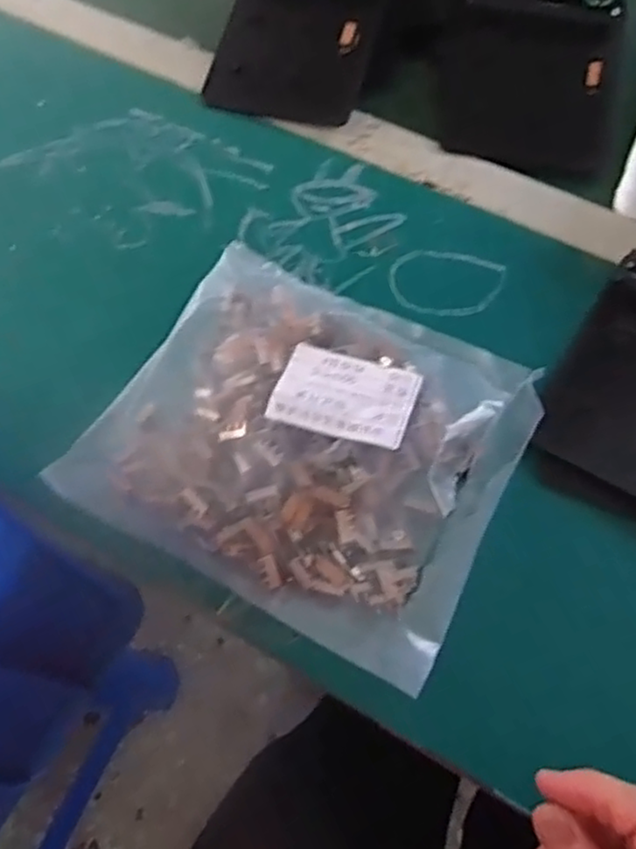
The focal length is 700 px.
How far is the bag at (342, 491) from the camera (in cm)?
36.0
